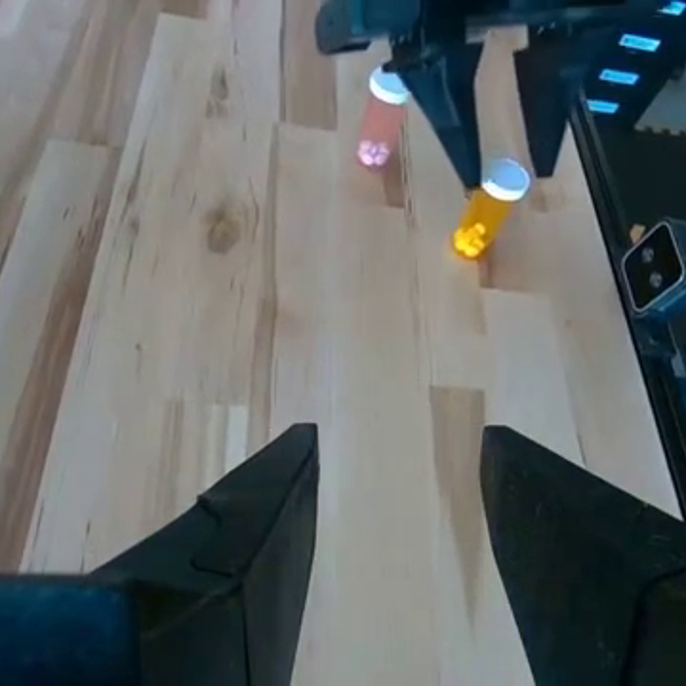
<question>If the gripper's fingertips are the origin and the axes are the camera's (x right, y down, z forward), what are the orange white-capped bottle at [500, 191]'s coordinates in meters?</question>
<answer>(0.070, -0.105, 0.228)</answer>
